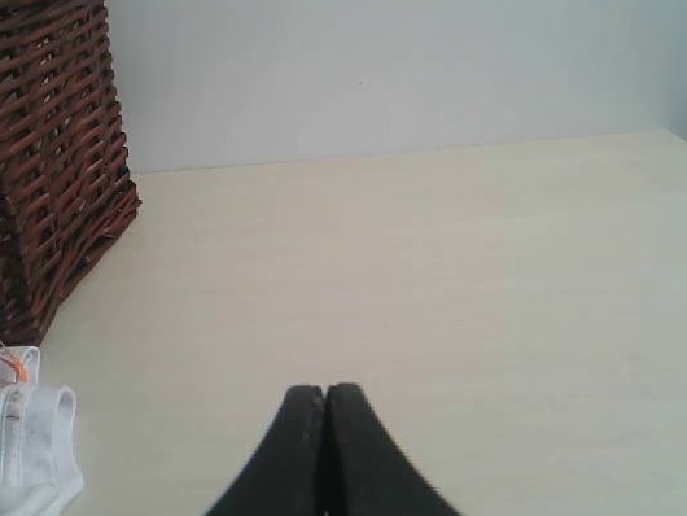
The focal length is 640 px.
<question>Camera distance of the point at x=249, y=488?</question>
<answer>Roughly 0.082 m.</answer>
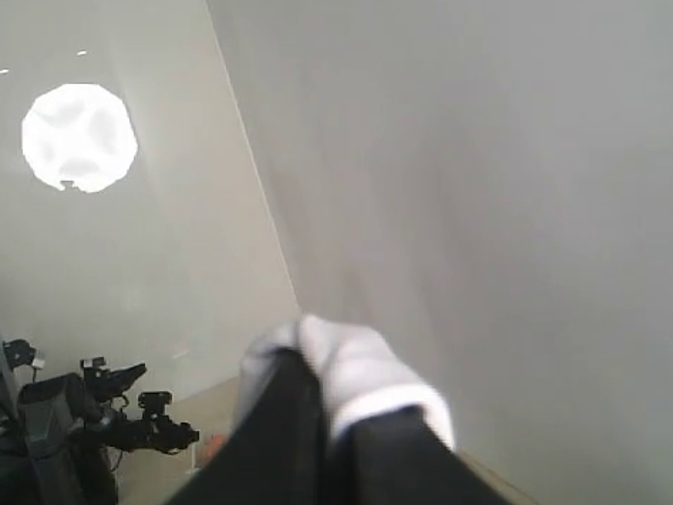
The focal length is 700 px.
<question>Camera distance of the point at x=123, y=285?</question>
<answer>Roughly 2.288 m.</answer>
